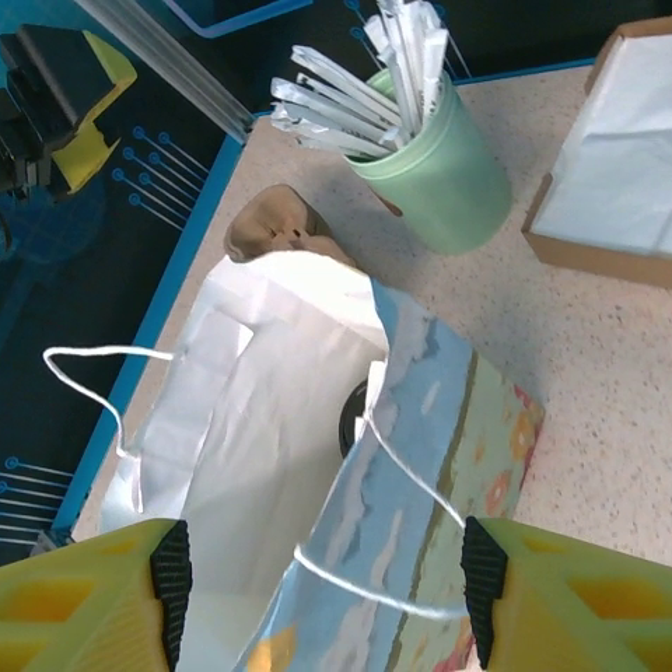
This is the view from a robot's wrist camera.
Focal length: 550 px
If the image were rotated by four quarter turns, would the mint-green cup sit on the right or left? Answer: right
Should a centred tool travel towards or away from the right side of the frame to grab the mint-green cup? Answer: towards
